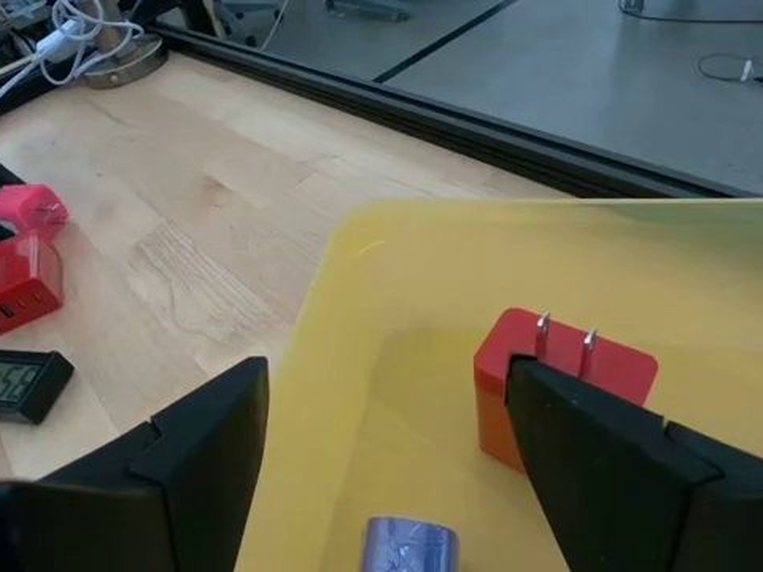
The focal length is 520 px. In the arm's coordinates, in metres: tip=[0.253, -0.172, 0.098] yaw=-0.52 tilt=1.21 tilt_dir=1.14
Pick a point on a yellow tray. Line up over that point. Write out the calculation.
Yellow tray: at (716, 286)
Spot straight below the gripper: (421, 509)
Offset right in the picture ≈ 0.114 m
Offset up in the picture ≈ 0.067 m
Picture right, in the arm's axes = (cos(yaw), sin(yaw)) = (cos(-0.52), sin(-0.52)) = (0.868, -0.497)
Picture up, in the arm's axes = (-sin(yaw), cos(yaw)) = (0.497, 0.868)
Move = offset right × picture right + offset up × picture up = 0.114 × (0.868, -0.497) + 0.067 × (0.497, 0.868) = (0.132, 0.001) m
Goal = tip + move = (0.253, -0.172) + (0.132, 0.001) = (0.385, -0.171) m
Length of the move = √(0.132² + 0.001²) = 0.132 m
Already lined up (within 0.02 m)? 0.132 ≥ 0.02, so no
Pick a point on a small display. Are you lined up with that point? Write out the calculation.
Small display: at (10, 383)
Spot straight below the gripper: (421, 509)
Offset right in the picture ≈ -0.198 m
Offset up in the picture ≈ 0.090 m
Picture right, in the arm's axes = (cos(yaw), sin(yaw)) = (cos(-0.52), sin(-0.52)) = (0.868, -0.497)
Picture up, in the arm's axes = (-sin(yaw), cos(yaw)) = (0.497, 0.868)
Move = offset right × picture right + offset up × picture up = -0.198 × (0.868, -0.497) + 0.090 × (0.497, 0.868) = (-0.127, 0.177) m
Goal = tip + move = (0.253, -0.172) + (-0.127, 0.177) = (0.126, 0.005) m
Length of the move = √((-0.127)² + 0.177²) = 0.218 m
Lined up (within 0.02 m)? 0.218 ≥ 0.02, so no
